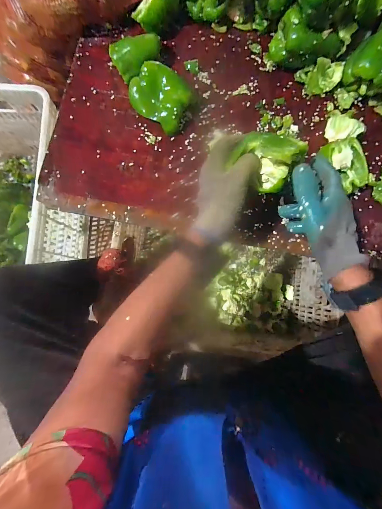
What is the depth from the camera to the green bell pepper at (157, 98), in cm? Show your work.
Edge pixels: (130, 80), (184, 120)
Physical size parallel to the image plane ≈ 12.5 cm
Size in pixels = √((184 − 130)² + (120 − 80)²) = 67 px
Focal length ≈ 240 px
Depth = focal length × physical size ÷ size in pixels = 240 × 12.5 ÷ 67 = 44.8 cm
